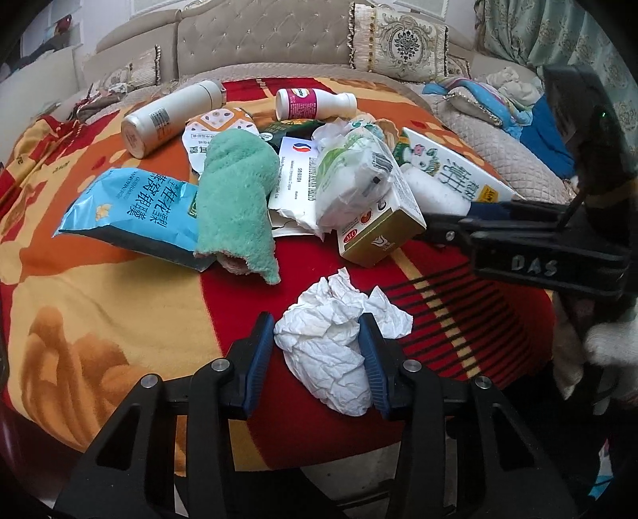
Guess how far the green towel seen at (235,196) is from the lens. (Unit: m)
0.133 meters.

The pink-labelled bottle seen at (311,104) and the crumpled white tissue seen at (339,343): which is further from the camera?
The pink-labelled bottle.

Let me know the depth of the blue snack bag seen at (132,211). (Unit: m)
0.109 meters.

